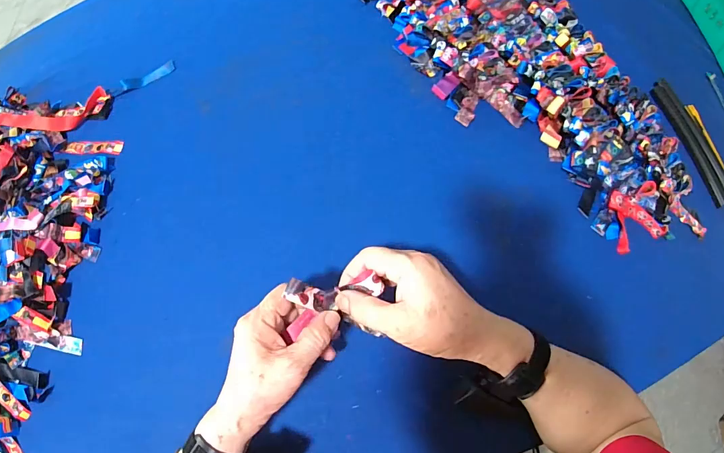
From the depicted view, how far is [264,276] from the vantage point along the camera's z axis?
17.51 inches

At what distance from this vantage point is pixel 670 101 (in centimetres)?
54.3

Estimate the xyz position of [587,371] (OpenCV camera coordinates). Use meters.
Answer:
(0.213, 0.125, 0.324)

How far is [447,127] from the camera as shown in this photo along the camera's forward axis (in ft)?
1.67

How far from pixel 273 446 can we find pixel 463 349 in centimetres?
21.4

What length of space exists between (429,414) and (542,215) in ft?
0.87

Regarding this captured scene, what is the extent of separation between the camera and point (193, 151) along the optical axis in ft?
1.64

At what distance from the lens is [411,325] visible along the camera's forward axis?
0.31 m

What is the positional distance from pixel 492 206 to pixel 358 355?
229mm

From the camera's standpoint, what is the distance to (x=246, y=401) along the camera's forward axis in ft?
1.00

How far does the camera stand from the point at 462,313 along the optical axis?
1.022ft

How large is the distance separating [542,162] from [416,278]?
28.8cm

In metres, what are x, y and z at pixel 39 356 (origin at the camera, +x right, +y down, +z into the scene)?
(-0.401, 0.157, 0.383)

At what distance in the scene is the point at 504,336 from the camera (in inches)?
12.27

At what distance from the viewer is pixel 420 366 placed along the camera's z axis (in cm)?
39.9

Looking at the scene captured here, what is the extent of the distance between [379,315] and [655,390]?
1271 millimetres

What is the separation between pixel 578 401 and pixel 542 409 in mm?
36

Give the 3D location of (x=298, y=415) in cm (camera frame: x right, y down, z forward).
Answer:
(-6.0, 18.8, 37.7)
